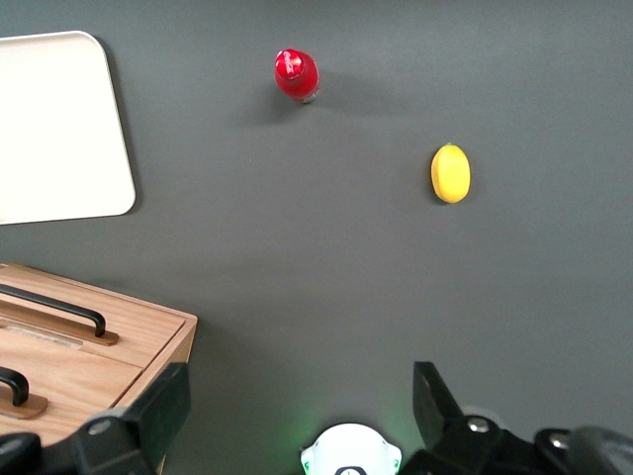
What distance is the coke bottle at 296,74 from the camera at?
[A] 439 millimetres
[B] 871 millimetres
[A] 439 millimetres
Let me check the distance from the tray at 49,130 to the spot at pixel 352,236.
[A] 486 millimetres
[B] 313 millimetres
[A] 486 millimetres
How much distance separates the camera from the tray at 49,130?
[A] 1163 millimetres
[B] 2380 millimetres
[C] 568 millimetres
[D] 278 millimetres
[C] 568 millimetres
